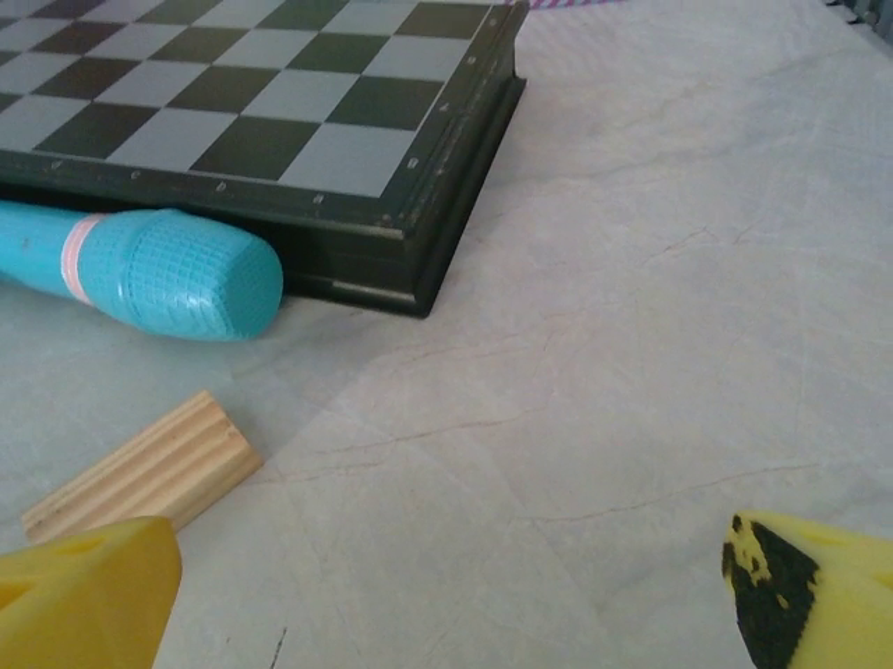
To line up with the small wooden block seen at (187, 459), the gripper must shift left.
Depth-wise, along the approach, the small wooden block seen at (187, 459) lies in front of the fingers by 0.059 meters.
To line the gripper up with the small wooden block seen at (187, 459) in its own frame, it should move 0.076 meters to the left and 0.031 meters down.
